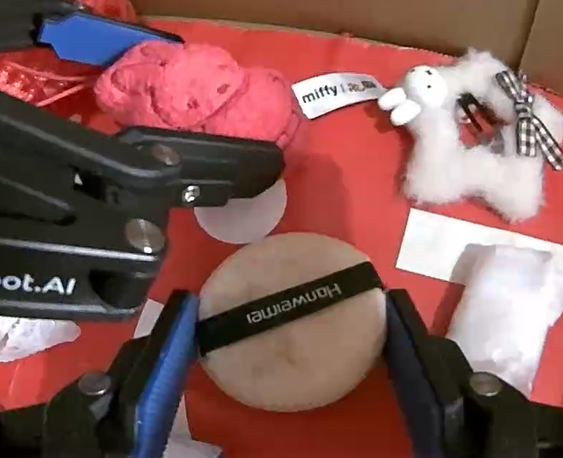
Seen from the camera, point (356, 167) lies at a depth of 14.6 centimeters.
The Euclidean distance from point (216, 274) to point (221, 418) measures 4.4 centimeters.
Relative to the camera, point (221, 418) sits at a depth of 12.3 centimeters.
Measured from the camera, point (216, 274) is 12.8 centimeters away.
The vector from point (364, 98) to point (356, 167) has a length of 2.5 centimeters.
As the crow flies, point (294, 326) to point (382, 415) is 3.9 centimeters.
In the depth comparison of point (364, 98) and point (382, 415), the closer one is point (382, 415).
